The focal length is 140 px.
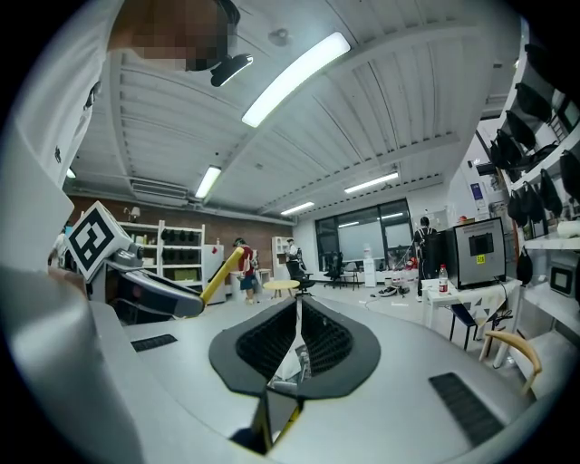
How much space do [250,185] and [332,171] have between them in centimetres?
194.5

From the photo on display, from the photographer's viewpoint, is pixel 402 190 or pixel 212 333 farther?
pixel 402 190

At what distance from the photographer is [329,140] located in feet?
6.40

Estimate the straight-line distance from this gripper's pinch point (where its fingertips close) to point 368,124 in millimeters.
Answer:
2435

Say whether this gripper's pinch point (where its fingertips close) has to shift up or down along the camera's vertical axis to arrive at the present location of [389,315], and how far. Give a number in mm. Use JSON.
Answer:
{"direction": "down", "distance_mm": 1333}

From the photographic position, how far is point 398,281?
296.2 centimetres

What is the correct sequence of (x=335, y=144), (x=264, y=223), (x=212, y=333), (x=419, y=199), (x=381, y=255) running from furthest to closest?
(x=264, y=223) → (x=381, y=255) → (x=419, y=199) → (x=335, y=144) → (x=212, y=333)

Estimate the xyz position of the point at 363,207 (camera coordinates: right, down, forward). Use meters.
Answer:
(2.271, -0.745, 4.162)

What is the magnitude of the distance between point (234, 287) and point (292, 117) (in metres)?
4.10

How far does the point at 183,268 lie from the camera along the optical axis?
259.7cm

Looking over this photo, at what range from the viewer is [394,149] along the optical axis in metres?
2.01

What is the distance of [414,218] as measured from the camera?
309.2 cm

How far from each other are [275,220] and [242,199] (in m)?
1.49

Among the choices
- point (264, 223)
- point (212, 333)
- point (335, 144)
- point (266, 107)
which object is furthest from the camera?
point (264, 223)

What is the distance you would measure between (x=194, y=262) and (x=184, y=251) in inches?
13.50

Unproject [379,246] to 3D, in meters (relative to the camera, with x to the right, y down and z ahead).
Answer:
(2.650, 0.509, 3.859)

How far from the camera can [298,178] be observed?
3034 millimetres

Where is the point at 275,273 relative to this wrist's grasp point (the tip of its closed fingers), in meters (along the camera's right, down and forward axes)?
(-0.672, 1.509, 4.744)

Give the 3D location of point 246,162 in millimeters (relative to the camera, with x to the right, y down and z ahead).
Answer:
(-913, -1284, 2338)

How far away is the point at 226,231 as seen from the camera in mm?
3863

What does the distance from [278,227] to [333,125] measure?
413.6 centimetres

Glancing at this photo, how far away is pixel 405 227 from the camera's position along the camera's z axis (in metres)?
3.38

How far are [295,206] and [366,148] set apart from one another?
7.828ft

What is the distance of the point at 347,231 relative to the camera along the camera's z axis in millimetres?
4572

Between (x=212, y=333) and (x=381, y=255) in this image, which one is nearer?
(x=212, y=333)

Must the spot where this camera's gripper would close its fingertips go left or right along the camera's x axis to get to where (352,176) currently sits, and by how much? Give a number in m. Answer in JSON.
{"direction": "right", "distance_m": 1.237}

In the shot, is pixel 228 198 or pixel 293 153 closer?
pixel 293 153
